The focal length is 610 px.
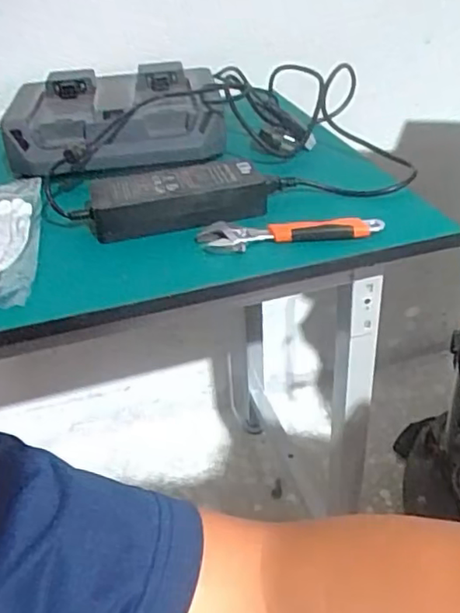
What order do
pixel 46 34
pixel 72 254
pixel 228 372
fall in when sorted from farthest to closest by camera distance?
pixel 228 372 > pixel 46 34 > pixel 72 254

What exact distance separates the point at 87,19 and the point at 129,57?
8.3 cm

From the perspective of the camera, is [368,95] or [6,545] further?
[368,95]

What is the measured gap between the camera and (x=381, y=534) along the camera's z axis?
28.7cm

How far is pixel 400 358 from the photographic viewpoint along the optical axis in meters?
1.511

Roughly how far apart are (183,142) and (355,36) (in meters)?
0.488

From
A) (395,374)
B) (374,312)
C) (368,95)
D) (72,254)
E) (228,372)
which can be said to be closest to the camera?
(72,254)

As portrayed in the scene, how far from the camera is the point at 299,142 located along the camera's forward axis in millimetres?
826

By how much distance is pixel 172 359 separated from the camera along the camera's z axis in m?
1.344

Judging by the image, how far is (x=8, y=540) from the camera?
282mm

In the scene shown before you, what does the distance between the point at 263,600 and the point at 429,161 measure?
1201mm

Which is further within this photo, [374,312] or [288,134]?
[288,134]

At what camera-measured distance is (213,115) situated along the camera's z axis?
789mm

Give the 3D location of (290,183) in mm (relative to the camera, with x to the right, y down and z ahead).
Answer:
(71, -143, 705)

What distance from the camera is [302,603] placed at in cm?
28.6

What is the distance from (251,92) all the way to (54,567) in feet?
2.307

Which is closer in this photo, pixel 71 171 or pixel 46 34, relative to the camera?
pixel 71 171

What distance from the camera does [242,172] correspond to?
0.682 meters

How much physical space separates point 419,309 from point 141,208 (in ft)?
3.299

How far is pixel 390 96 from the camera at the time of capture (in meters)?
1.210

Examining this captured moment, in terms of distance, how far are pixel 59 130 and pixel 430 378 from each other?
1135 millimetres

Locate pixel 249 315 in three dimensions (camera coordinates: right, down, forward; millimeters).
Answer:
(38, 17, 1220)

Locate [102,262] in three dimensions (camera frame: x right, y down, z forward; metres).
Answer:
(-0.129, -0.045, 0.623)
